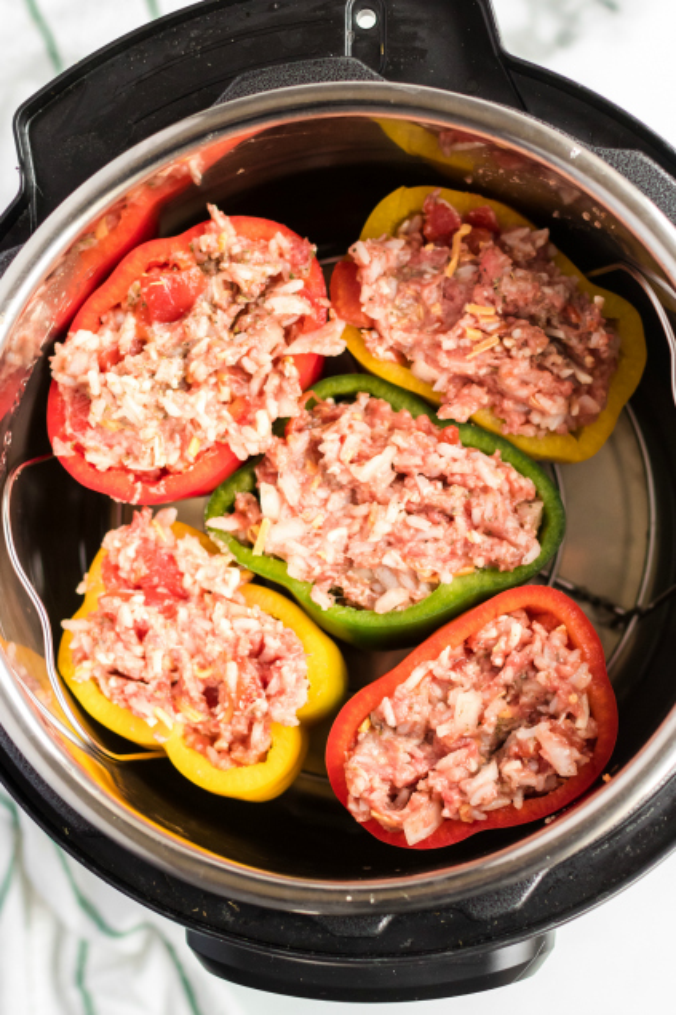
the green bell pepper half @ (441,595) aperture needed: 3.1 inches
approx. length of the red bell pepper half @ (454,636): 3.4 inches
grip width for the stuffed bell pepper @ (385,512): 3.0 inches
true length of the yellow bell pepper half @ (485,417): 3.7 inches
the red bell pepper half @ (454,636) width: 2.4 inches
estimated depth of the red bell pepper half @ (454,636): 13.3 inches
